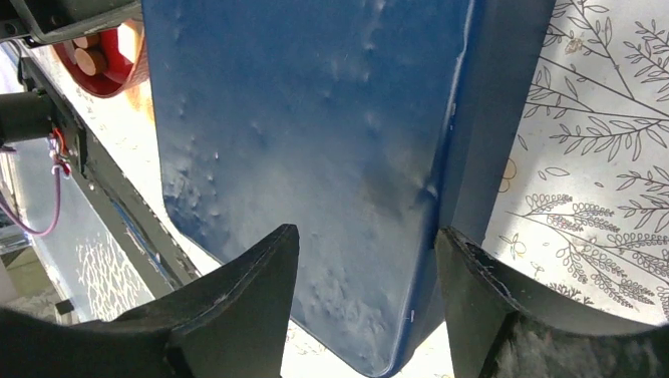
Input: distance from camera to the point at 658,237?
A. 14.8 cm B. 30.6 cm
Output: A.
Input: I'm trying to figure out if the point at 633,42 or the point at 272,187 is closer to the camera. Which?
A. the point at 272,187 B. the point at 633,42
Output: B.
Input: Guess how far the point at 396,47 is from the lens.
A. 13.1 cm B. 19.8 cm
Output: A.
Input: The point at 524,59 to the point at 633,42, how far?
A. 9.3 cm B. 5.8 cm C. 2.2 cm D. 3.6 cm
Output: D.
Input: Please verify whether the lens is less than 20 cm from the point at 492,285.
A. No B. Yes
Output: B.
